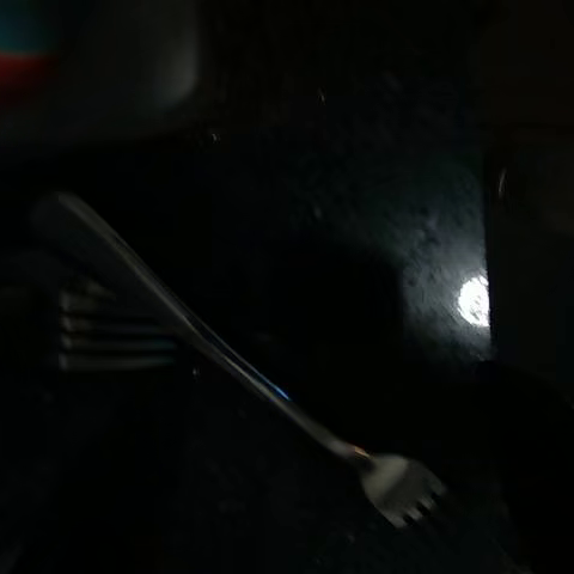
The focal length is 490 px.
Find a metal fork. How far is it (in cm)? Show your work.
Pixel: (401, 487)
Endpoints: (46, 198), (429, 511)
Apparent size = √((429 - 46)² + (511 - 198)²) = 495 px
Real size ≈ 16.2 cm
Depth = focal length × real size / apparent size = 490 × 16.2 / 495 = 16.0 cm
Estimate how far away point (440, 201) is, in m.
0.15
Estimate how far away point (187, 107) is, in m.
0.14
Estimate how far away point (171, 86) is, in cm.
14.2
